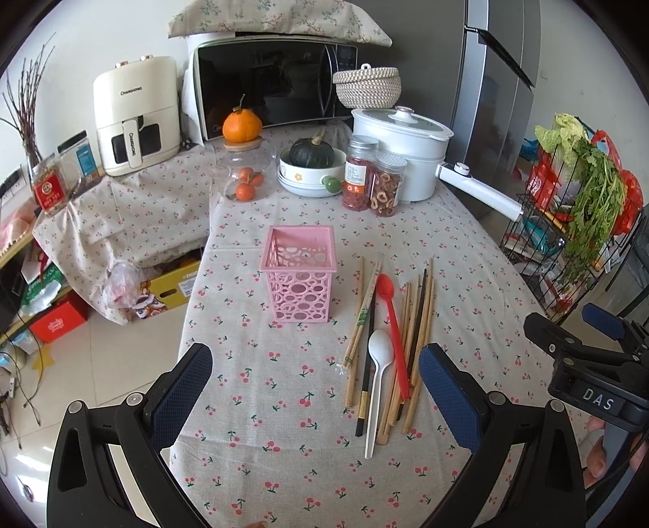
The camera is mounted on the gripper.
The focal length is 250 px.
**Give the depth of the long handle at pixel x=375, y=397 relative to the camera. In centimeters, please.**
24.7

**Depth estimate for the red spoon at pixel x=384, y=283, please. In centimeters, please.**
35.9

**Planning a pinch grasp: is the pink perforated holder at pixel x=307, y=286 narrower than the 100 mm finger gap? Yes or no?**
Yes.

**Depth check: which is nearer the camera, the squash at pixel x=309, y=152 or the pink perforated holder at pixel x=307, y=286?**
pink perforated holder

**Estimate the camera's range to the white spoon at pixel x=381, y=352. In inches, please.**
10.7

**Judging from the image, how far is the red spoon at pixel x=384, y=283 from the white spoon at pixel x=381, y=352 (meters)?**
0.119

